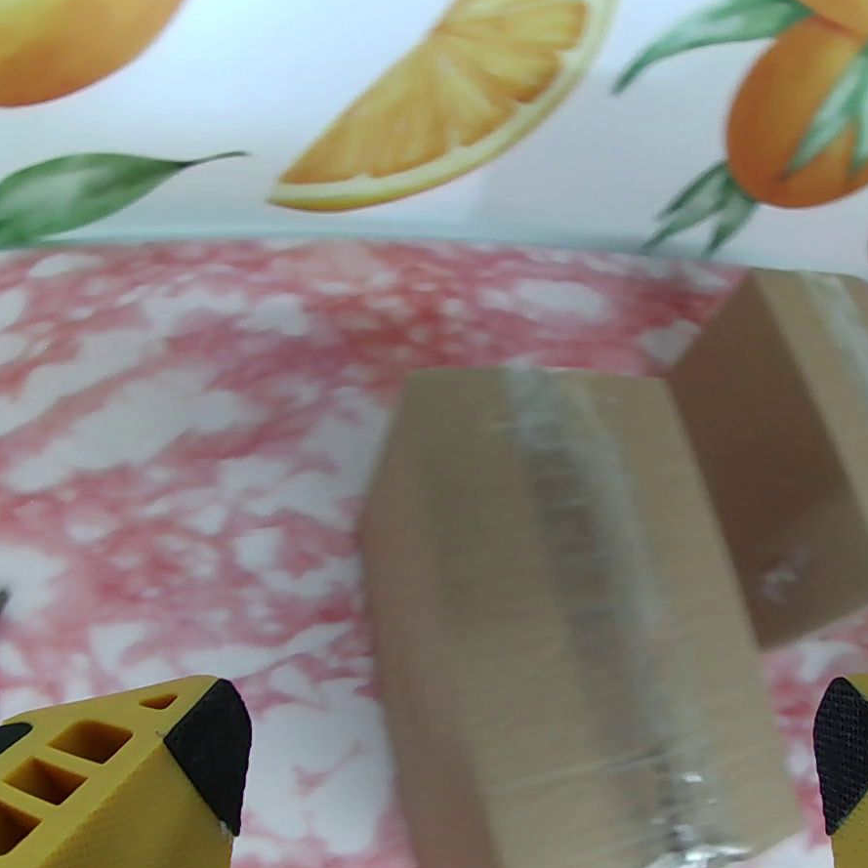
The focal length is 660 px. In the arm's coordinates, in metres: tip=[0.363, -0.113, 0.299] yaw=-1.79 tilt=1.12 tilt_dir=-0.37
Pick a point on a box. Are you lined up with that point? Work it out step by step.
Box: at (581, 547)
Going straight down, the gripper lands at: (344, 771)
Error right in the image ≈ 0.073 m
Error up in the image ≈ 0.084 m
Image right, in the arm's axes = (cos(yaw), sin(yaw)) = (cos(-1.79), sin(-1.79)) = (-0.217, -0.976)
Image up, in the arm's axes = (-sin(yaw), cos(yaw)) = (0.976, -0.217)
Move = error right · image right + error up · image up = 0.073 · (-0.217, -0.976) + 0.084 · (0.976, -0.217) = (0.066, -0.089) m
New position = tip + move = (0.363, -0.113) + (0.066, -0.089) = (0.429, -0.202) m
Length of the move = √(0.066² + (-0.089)²) = 0.111 m
Lined up (within 0.02 m)? 0.111 ≥ 0.02, so no
